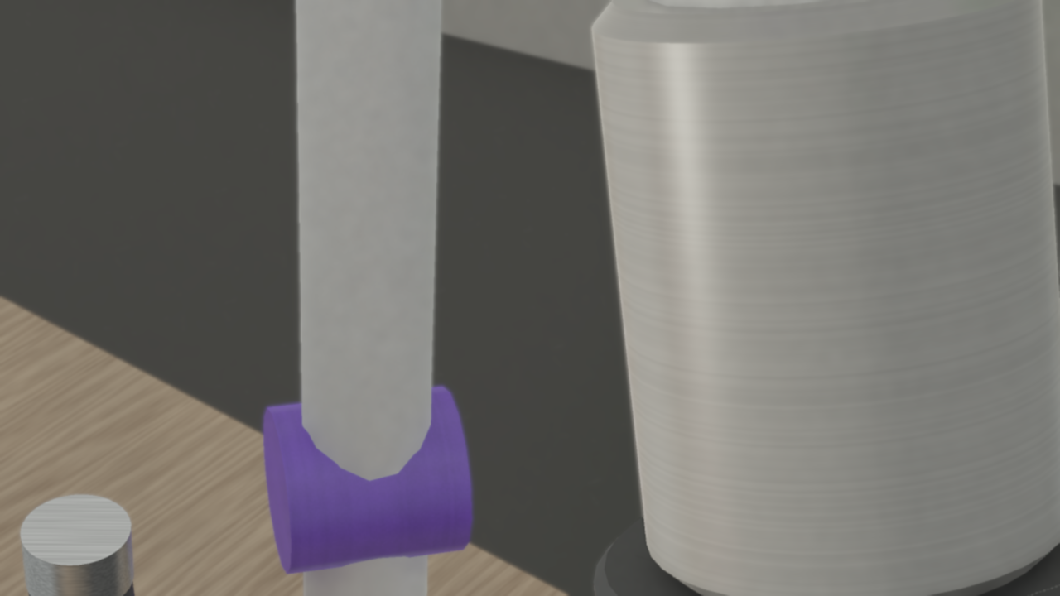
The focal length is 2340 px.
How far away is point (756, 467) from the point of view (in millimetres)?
290

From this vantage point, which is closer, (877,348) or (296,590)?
(877,348)

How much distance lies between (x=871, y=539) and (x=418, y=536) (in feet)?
1.592

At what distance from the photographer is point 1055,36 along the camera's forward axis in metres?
2.900

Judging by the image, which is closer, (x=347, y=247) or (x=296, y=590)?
(x=347, y=247)

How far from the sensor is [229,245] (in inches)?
110.44

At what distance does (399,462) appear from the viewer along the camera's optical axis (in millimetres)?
753

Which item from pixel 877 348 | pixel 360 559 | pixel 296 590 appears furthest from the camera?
pixel 296 590

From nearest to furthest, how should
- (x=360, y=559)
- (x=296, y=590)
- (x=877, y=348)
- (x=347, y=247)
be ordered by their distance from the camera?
1. (x=877, y=348)
2. (x=347, y=247)
3. (x=360, y=559)
4. (x=296, y=590)

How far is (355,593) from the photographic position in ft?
2.562

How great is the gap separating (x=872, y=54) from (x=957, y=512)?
0.192 ft

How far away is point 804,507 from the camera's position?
289 millimetres

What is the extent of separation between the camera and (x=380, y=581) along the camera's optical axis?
2.554 ft

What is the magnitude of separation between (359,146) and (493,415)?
1.879 meters

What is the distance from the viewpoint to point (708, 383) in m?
0.291

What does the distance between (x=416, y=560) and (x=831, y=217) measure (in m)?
0.522

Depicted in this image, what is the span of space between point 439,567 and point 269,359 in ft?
5.427

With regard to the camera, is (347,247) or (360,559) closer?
(347,247)

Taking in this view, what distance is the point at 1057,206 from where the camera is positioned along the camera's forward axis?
2960 millimetres

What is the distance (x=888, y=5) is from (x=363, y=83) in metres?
0.405

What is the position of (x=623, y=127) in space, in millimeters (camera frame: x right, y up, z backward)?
(12, 21, -293)

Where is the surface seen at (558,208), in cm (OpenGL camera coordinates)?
(3.5, 11.2, -290.6)

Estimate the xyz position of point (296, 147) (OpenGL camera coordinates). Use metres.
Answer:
(-0.300, 0.193, -2.998)
